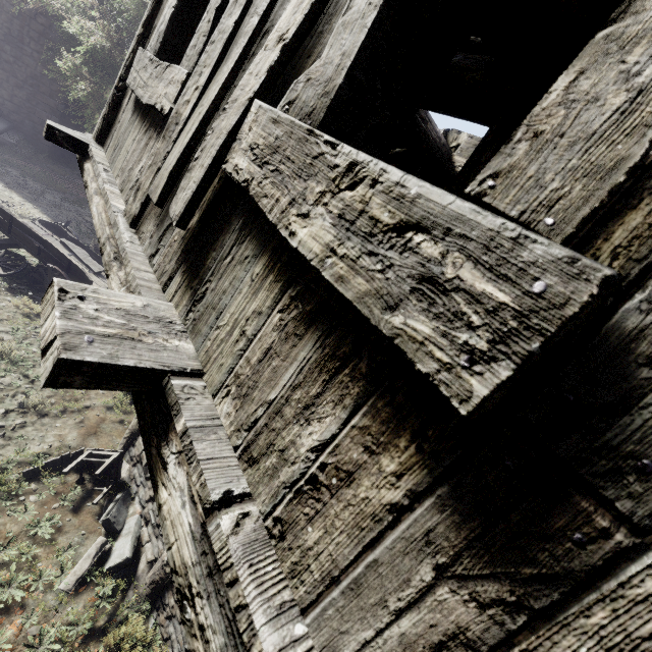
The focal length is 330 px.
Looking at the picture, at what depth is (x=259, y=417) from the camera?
1.03 m

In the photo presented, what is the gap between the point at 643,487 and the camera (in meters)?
0.48

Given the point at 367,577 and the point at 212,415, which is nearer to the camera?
the point at 367,577

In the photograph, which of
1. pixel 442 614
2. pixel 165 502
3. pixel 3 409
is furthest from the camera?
pixel 3 409

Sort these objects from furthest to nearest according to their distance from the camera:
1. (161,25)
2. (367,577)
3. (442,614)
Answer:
(161,25), (367,577), (442,614)

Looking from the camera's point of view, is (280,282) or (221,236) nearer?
(280,282)

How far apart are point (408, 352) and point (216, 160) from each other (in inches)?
49.1

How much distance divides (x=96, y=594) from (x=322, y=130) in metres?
6.26

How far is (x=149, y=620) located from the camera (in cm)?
463

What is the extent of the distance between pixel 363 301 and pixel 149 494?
248 inches

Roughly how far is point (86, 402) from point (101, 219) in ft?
20.3

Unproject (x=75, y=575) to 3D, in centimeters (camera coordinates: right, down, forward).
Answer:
(-340, 339, 443)

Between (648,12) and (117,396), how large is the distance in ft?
29.5

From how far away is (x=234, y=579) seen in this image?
0.78m

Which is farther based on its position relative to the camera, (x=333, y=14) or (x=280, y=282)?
(x=333, y=14)

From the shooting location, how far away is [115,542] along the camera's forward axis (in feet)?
16.6

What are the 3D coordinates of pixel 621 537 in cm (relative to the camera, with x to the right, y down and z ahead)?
(43, 31, 48)

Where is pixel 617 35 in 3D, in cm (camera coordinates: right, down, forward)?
(53, -53, 59)

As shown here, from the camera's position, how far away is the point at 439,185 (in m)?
6.23

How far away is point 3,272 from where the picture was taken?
27.9ft

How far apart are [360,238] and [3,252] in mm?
12030

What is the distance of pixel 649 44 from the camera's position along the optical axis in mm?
559

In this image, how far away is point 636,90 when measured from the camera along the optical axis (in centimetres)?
55
